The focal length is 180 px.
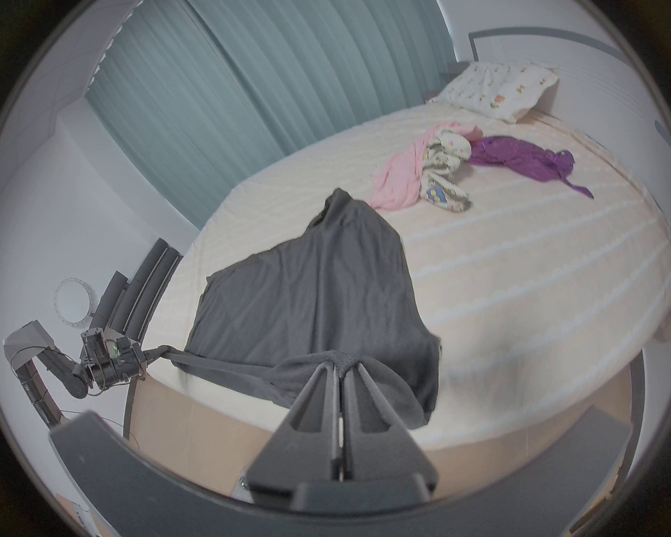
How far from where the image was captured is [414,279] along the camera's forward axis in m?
0.269

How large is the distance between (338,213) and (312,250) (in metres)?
0.115

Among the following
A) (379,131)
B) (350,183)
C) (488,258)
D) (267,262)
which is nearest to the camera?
(488,258)

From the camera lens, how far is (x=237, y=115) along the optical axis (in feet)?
3.738

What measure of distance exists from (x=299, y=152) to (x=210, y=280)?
1.031 m

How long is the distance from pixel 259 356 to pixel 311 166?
802 millimetres

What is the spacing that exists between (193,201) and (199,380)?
235.7cm

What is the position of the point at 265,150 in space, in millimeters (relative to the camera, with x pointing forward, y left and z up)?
(1411, 637, 1077)

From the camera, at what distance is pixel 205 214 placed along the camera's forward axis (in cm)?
201.5

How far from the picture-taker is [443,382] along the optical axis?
0.174 m

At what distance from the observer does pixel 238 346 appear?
32.5 centimetres

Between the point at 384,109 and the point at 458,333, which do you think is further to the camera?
the point at 384,109

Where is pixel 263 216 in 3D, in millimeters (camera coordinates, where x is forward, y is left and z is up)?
(650, 273, 198)

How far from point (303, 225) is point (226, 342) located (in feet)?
1.137

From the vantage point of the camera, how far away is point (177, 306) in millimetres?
578

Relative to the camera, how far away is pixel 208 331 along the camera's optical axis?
15.54 inches

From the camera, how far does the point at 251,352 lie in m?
0.301

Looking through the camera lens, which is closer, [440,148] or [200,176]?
[440,148]

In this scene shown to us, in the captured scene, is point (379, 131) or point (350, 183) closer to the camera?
point (350, 183)

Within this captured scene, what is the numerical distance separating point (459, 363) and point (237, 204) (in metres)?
1.174

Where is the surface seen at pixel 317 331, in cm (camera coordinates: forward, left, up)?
(27.8, 2.8, -10.0)

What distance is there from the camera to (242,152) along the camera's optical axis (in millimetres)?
1419

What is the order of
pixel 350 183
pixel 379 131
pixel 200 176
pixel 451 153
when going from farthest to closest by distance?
pixel 200 176, pixel 379 131, pixel 350 183, pixel 451 153
